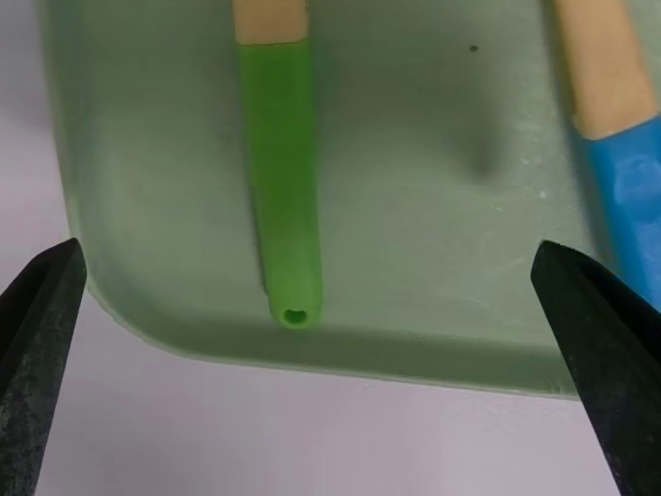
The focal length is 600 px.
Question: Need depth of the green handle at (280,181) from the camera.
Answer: 138 millimetres

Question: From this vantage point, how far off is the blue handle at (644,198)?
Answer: 138 millimetres

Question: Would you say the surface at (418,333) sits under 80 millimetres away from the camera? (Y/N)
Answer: N

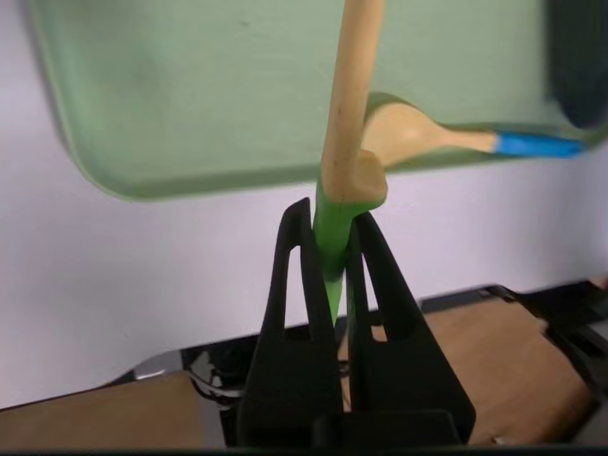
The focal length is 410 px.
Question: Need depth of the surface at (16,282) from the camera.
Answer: 238 millimetres

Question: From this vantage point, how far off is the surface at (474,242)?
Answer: 361 millimetres

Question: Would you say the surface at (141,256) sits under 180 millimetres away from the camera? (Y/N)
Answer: N

